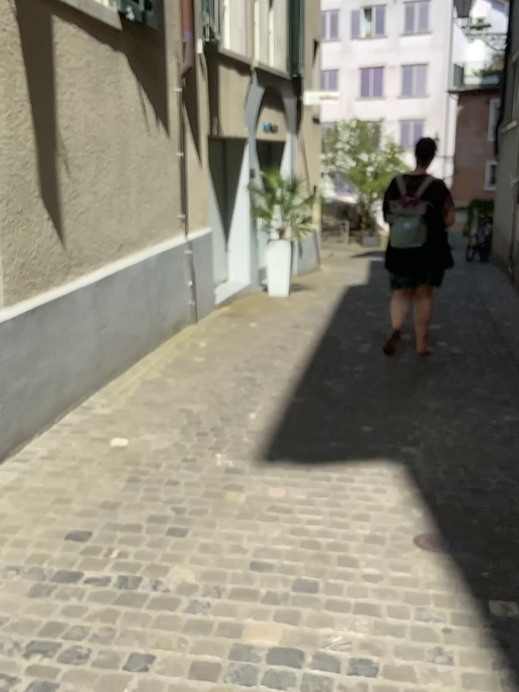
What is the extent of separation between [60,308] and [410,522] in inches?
94.4

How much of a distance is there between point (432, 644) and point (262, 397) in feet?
9.01

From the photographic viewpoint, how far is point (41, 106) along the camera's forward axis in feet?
14.1

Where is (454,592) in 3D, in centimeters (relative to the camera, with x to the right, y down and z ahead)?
(64, 81, 256)

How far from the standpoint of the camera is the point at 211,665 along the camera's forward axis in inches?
84.5

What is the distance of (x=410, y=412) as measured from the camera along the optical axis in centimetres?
459

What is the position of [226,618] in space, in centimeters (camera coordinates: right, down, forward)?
(-10, 83, 239)

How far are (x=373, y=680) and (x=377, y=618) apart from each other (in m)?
0.32

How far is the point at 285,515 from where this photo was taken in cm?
315

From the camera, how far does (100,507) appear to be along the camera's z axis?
10.4 feet

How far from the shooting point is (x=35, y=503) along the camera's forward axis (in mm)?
3184

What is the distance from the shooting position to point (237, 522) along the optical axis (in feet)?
10.1

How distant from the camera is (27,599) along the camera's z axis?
2.46 m

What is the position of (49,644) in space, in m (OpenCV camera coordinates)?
(-0.60, 0.85, 2.24)

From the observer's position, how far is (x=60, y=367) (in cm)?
445
